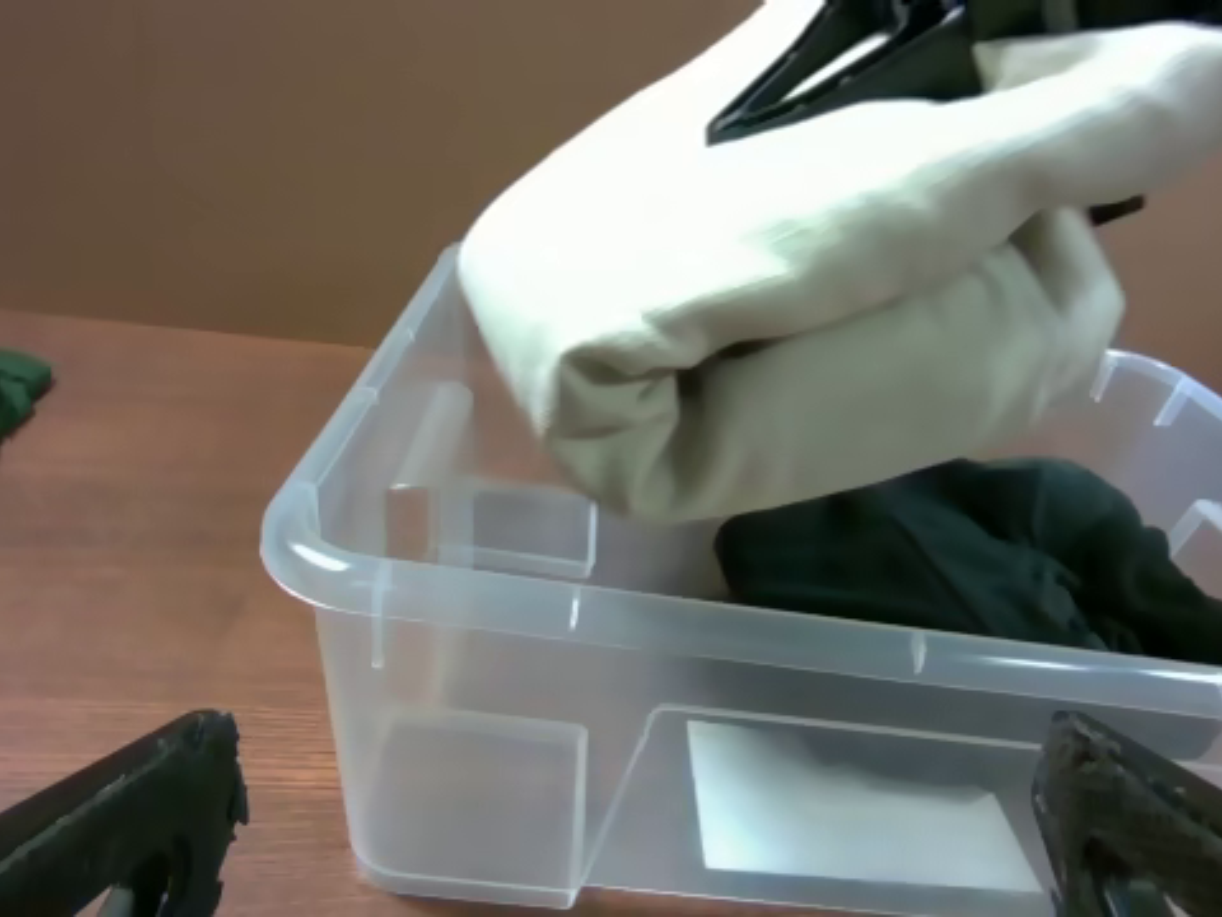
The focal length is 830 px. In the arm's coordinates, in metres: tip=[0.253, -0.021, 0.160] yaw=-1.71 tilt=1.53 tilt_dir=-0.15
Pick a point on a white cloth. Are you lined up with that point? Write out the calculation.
White cloth: at (905, 179)
Going straight down, the gripper lands: below the picture
Gap right in the picture ≈ 0.039 m
Gap up in the picture ≈ 0.092 m
Picture right, in the arm's axes = (cos(yaw), sin(yaw)) = (cos(-1.71), sin(-1.71)) = (-0.139, -0.990)
Picture up, in the arm's axes = (-sin(yaw), cos(yaw)) = (0.990, -0.139)
Move = gap right × picture right + gap up × picture up = 0.039 × (-0.139, -0.990) + 0.092 × (0.990, -0.139) = (0.086, -0.051) m
Target = tip + move = (0.253, -0.021) + (0.086, -0.051) = (0.339, -0.072) m
Distance to move = √(0.086² + (-0.051)²) = 0.100 m
Lined up (within 0.02 m)? 0.100 ≥ 0.02, so no
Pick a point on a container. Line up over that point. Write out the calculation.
Container: at (617, 734)
Going straight down, the gripper lands: below the picture
Gap right in the picture ≈ 0.010 m
Gap up in the picture ≈ 0.088 m
Picture right, in the arm's axes = (cos(yaw), sin(yaw)) = (cos(-1.71), sin(-1.71)) = (-0.139, -0.990)
Picture up, in the arm's axes = (-sin(yaw), cos(yaw)) = (0.990, -0.139)
Move = gap right × picture right + gap up × picture up = 0.010 × (-0.139, -0.990) + 0.088 × (0.990, -0.139) = (0.086, -0.022) m
Target = tip + move = (0.253, -0.021) + (0.086, -0.022) = (0.339, -0.043) m
Distance to move = √(0.086² + (-0.022)²) = 0.089 m
Lined up to begin with (within 0.02 m)? 0.089 ≥ 0.02, so no
